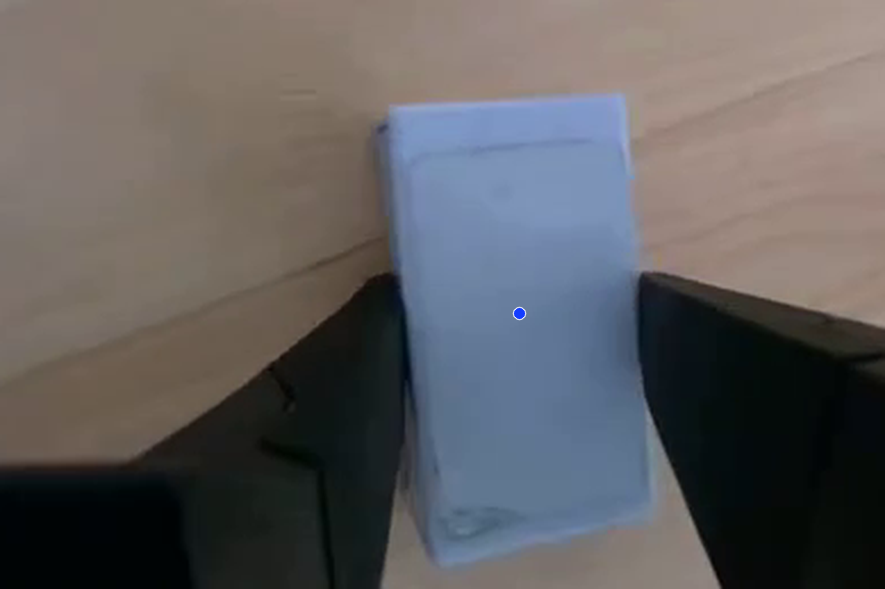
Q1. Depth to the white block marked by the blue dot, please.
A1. Roughly 0.099 m.

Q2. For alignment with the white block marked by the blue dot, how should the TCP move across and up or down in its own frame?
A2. 0.002 m to the left and 0.005 m up, roughly.

